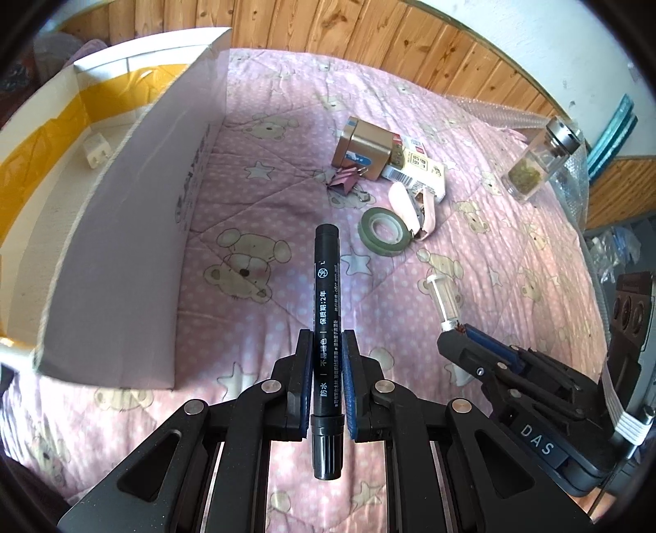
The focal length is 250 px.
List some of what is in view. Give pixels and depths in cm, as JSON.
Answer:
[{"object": "cardboard box", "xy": [123, 254], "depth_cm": 7.4}]

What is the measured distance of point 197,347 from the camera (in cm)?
14.8

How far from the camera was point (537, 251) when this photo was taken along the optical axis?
0.31 meters

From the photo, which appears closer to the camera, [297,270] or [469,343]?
[469,343]

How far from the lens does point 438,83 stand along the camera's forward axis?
469 millimetres

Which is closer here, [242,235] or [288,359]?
[288,359]

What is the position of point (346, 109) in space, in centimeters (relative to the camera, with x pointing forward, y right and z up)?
(31.9, 3.2, 24.1)

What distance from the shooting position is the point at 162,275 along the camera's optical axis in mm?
122

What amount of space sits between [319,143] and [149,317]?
249mm

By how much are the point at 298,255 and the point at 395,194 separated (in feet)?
0.39

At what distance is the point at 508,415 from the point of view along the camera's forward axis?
8.1cm

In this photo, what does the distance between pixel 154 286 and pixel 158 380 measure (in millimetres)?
52

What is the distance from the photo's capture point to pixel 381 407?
0.07m

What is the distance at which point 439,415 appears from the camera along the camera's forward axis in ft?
0.22

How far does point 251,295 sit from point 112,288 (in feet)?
0.36

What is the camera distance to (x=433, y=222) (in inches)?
8.97

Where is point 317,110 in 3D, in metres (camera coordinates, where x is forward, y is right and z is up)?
(0.301, -0.009, 0.225)
